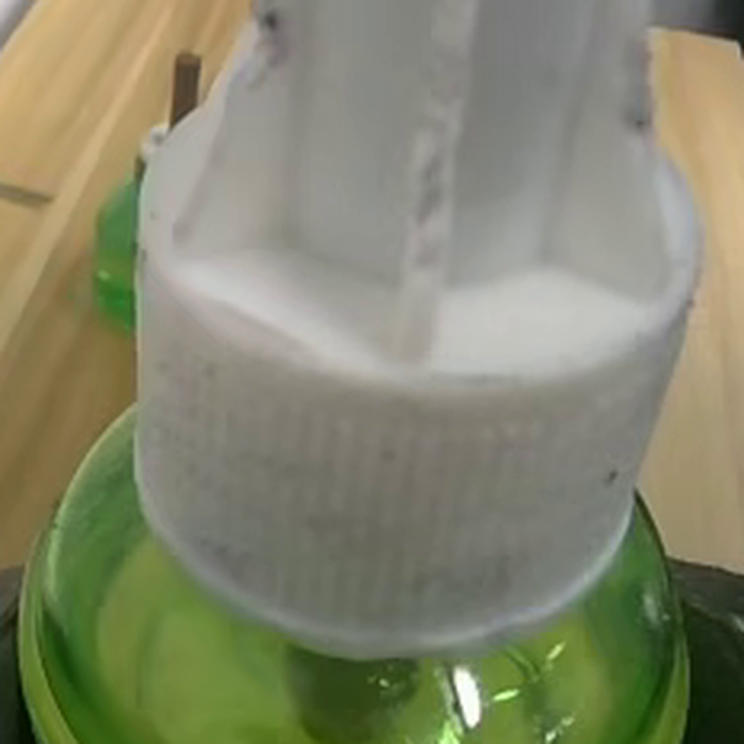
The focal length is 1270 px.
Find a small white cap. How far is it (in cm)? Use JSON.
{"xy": [423, 247], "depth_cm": 5.3}
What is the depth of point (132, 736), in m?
0.068
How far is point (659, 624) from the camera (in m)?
0.071
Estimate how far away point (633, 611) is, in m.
0.069
